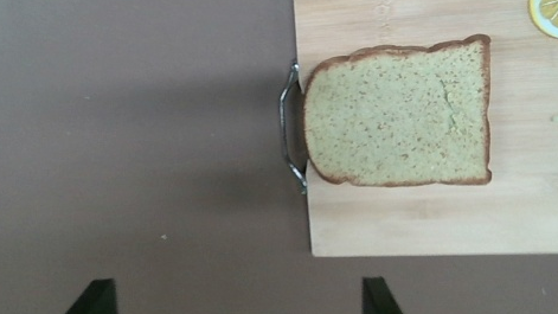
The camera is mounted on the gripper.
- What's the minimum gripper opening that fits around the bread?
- Around 13.9 cm across.
